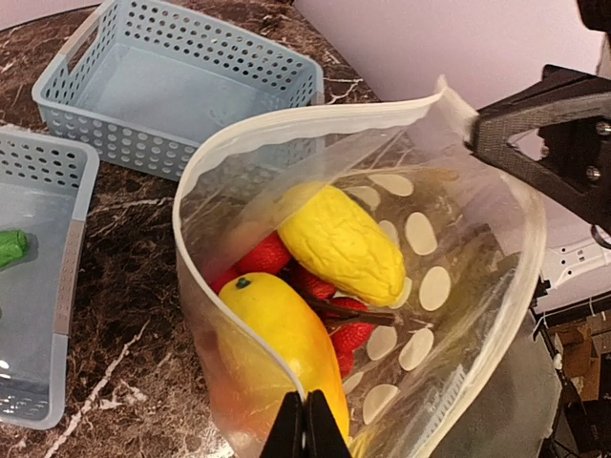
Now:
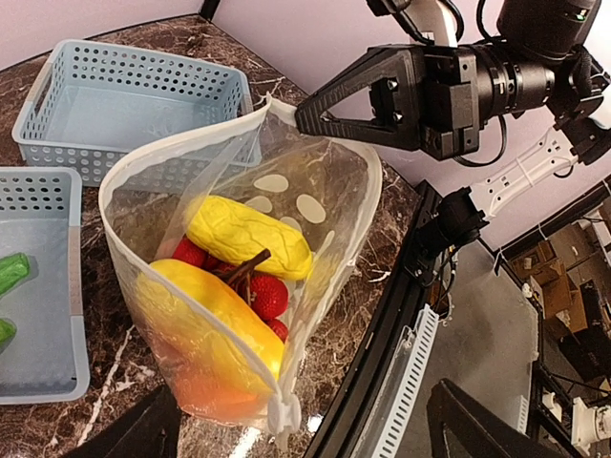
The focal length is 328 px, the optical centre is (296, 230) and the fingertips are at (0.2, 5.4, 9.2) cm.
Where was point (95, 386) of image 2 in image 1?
[77, 399]
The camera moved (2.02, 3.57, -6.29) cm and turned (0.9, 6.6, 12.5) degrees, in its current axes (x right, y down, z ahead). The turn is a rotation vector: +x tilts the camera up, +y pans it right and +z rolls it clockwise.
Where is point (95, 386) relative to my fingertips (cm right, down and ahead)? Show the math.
In image 1: (77, 399)
Lens distortion: too large to triangulate
Depth by eye: about 24.9 cm
Right of the camera: about -19.3 cm
Down from the camera: about 15.0 cm
From the fingertips = (right, down, depth) - fingertips = (-19.3, 15.0, 24.9) - (0.2, 5.4, 9.2) = (-19.5, 9.6, 15.7) cm
Between the fingers? no
